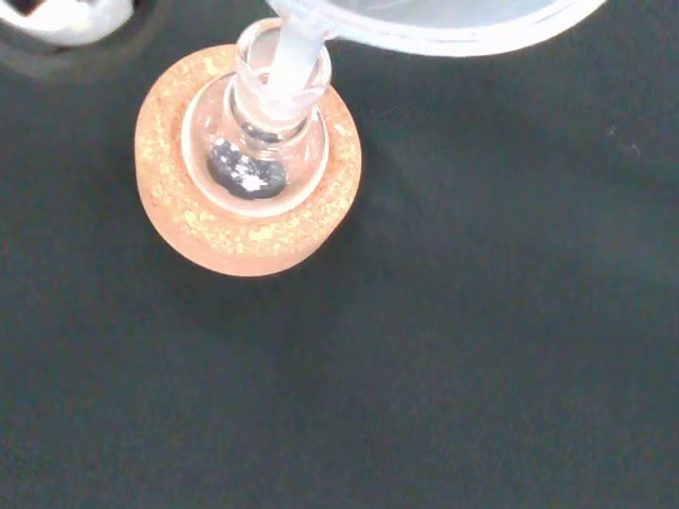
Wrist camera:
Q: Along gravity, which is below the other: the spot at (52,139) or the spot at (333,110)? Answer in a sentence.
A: The spot at (52,139) is lower.
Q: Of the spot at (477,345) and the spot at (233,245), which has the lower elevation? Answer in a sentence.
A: The spot at (477,345) is lower.
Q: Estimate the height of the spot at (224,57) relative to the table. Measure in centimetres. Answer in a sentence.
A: It's 2.9 cm up.
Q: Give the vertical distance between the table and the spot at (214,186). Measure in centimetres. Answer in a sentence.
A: It's 3.0 cm up.
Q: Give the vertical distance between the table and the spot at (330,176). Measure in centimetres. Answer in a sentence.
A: It's 2.8 cm up.
